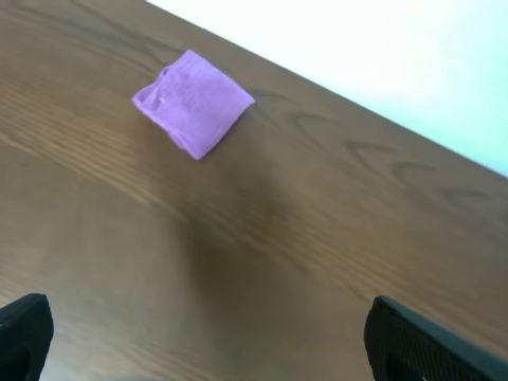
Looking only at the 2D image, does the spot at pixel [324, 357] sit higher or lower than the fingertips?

Lower

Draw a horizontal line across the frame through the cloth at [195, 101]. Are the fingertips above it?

No

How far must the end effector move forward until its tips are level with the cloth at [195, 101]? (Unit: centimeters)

~42.9 centimeters

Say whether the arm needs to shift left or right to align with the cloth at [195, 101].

Left

